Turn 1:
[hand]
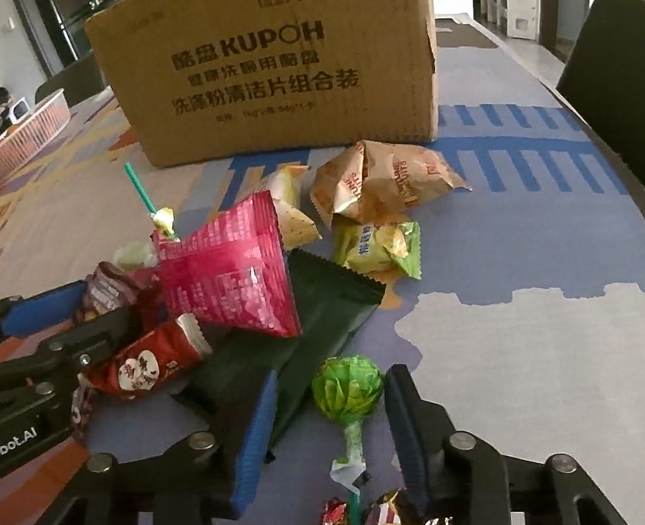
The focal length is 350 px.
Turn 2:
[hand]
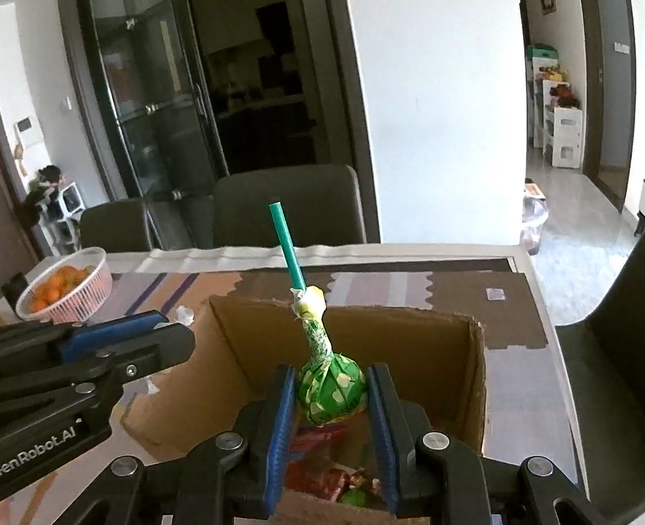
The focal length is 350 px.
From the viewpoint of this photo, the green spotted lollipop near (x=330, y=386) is 10.0 cm away.
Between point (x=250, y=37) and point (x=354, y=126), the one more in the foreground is point (x=354, y=126).
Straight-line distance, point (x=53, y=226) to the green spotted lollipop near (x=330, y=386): 251.3 cm.
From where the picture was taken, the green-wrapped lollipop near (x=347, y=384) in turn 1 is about 10.8 cm away.
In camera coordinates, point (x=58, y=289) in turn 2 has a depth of 58.8 cm.
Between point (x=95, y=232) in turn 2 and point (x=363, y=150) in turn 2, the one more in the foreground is point (x=95, y=232) in turn 2.
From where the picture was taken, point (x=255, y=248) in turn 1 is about 13.0 cm away.
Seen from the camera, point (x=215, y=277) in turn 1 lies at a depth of 12.8 cm.
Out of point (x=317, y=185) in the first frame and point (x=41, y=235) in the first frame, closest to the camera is point (x=317, y=185) in the first frame.
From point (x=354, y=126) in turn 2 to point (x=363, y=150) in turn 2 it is 10.0 cm.
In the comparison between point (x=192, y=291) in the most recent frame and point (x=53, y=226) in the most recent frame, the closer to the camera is point (x=192, y=291) in the most recent frame.
